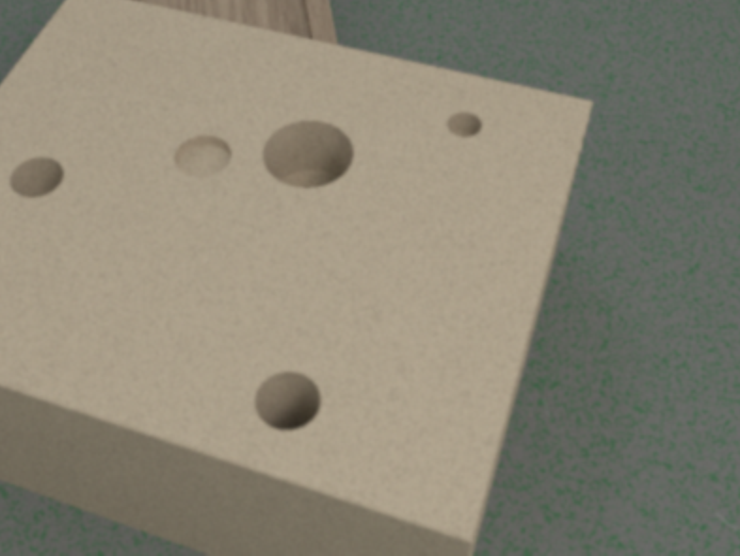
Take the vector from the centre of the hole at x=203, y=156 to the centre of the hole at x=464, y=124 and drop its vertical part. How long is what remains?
3 in
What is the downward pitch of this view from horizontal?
55 deg
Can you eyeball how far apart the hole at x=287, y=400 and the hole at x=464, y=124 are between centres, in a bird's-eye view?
4 in
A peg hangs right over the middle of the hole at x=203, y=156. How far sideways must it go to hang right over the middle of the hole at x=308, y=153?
1 in
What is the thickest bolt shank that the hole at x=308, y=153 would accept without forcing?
1 in
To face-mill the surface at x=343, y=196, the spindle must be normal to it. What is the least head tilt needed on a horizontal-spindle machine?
90 deg
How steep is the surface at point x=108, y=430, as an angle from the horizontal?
89 deg
